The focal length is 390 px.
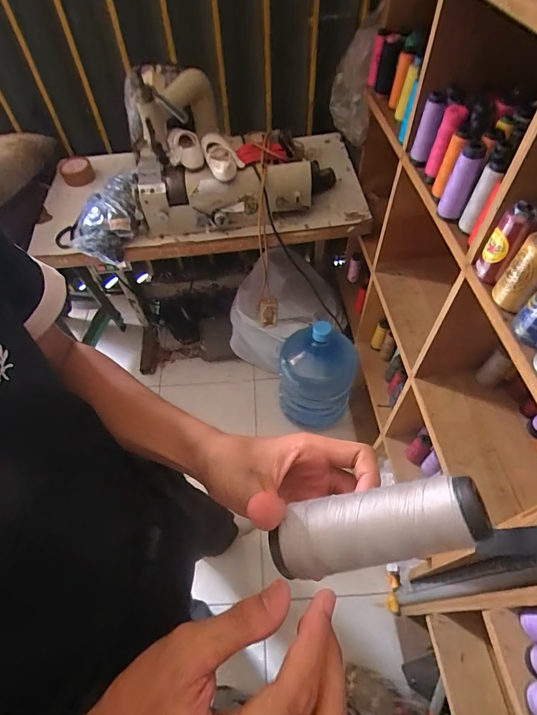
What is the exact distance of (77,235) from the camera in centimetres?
103.3

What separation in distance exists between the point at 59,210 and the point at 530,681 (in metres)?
1.495

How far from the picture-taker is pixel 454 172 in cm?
60.9

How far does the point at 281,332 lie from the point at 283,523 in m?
1.227

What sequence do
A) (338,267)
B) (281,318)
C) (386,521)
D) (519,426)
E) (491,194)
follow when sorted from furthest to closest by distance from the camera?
(338,267) > (281,318) > (519,426) > (491,194) > (386,521)

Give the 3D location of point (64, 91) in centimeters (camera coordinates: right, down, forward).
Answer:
(-63.7, -83.1, 121.0)

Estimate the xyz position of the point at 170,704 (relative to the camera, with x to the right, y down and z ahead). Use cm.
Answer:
(-4.3, 15.2, 16.9)

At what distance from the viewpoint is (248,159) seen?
99.7cm

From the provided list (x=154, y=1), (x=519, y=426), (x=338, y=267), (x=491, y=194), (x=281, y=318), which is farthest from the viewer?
(x=338, y=267)

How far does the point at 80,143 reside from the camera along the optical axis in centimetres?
128.8

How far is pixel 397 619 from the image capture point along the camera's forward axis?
1118 millimetres

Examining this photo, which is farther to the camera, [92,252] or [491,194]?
[92,252]

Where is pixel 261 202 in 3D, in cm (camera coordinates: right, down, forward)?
(-1.8, -41.8, 104.4)

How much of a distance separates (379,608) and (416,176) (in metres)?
1.181

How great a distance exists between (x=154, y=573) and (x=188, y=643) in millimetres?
240

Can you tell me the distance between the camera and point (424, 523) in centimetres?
18.8

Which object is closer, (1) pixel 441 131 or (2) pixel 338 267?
(1) pixel 441 131

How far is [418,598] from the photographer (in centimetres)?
106.1

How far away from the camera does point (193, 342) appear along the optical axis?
171.1 cm

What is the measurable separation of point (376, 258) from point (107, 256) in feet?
2.382

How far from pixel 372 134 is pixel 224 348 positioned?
0.959 m

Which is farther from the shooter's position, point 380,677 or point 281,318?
point 281,318

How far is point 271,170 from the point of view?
0.997m
